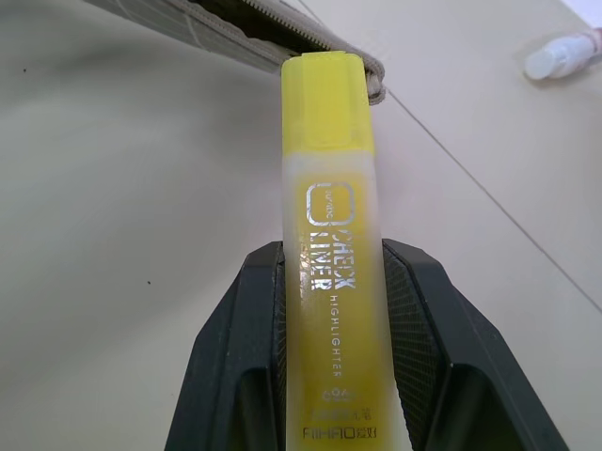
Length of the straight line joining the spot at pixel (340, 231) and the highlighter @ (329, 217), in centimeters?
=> 0.4 cm.
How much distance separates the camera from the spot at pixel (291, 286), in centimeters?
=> 8.5 cm.
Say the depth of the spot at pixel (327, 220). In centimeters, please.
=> 8.9 cm.
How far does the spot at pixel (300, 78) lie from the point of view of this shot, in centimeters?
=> 10.3 cm.
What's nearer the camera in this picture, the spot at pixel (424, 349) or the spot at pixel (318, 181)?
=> The spot at pixel (424, 349).
